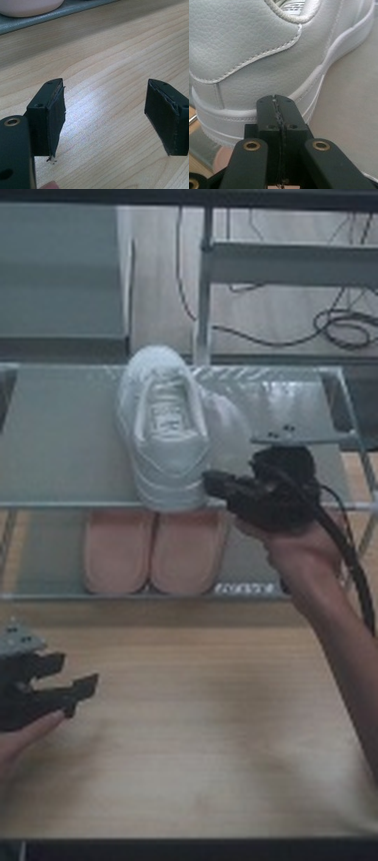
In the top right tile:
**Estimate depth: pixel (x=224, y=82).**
9.9cm

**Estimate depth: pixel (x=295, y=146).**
8.0cm

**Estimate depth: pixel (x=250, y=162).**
6.2cm

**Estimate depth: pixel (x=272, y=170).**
7.9cm

